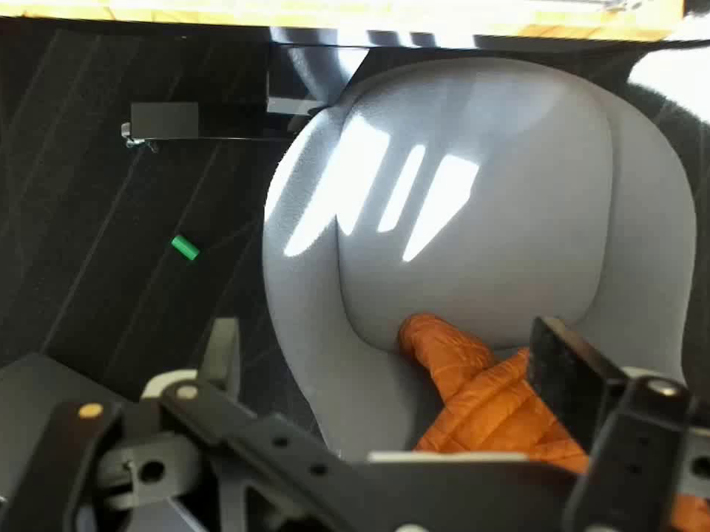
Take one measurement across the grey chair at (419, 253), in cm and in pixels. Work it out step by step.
Physical size ≈ 70.4 cm
Endpoints: (265, 290), (690, 188)
Size in the image = √((690 - 265)² + (290 - 188)²) = 437 px
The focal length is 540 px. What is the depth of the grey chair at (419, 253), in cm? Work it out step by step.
Depth = focal length × physical size / size in the image = 540 × 70.4 / 437 = 87.0 cm
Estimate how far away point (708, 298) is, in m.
1.291
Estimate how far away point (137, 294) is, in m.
1.210
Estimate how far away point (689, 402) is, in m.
0.112
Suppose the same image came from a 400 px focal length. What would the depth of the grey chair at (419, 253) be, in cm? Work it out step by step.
Depth = focal length × physical size / size in the image = 400 × 70.4 / 437 = 64.4 cm
